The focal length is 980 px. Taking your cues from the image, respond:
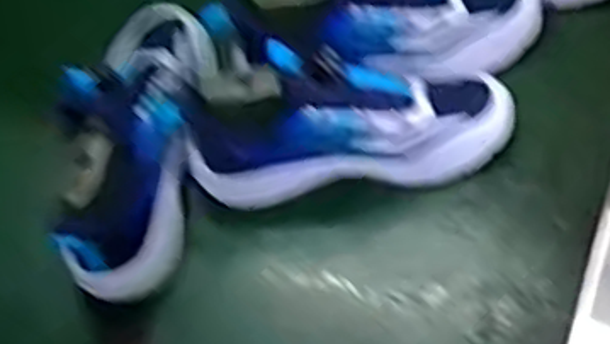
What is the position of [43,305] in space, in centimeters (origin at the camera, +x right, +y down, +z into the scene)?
(-21.1, 10.9, 83.2)

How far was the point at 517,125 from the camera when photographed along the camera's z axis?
2.688 feet

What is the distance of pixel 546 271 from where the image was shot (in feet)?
2.506

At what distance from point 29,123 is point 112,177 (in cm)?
18.4

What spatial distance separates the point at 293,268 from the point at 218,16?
214 millimetres

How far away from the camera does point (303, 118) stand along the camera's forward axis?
0.747 metres

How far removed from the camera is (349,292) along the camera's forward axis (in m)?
0.792

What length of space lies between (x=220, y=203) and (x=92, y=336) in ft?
0.485

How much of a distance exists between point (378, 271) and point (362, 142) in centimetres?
10.5

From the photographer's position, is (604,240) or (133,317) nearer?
(604,240)

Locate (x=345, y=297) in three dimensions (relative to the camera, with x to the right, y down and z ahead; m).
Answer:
(0.033, 0.101, 0.790)

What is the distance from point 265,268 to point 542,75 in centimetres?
29.6

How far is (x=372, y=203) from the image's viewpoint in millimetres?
838

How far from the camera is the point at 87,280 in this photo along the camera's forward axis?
776mm

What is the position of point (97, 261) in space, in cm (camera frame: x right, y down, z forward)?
(-15.6, 6.8, 77.4)

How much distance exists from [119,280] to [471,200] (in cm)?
28.7

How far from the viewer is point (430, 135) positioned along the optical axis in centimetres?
79.1

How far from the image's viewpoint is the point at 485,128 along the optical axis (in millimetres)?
788

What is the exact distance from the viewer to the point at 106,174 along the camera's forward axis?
2.427ft

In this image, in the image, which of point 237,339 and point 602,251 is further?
point 237,339
